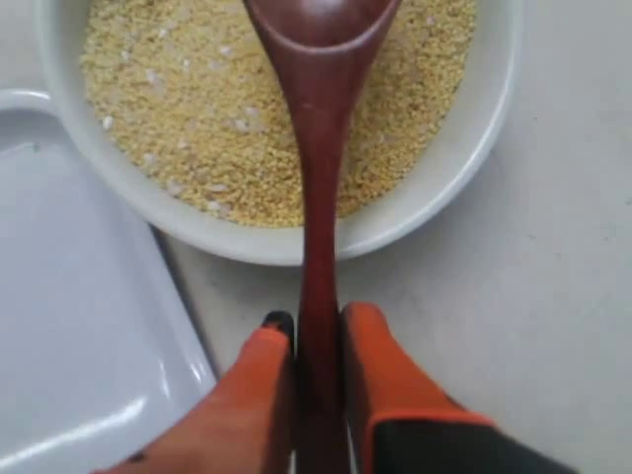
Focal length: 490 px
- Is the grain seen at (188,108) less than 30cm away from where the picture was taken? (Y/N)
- Y
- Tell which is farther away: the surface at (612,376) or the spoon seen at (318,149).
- The surface at (612,376)
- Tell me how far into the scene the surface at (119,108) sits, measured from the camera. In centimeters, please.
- 13.7cm
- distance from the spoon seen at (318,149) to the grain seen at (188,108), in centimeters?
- 5.5cm
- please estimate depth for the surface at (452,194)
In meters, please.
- 0.141m
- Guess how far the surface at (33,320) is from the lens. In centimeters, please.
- 18.1cm
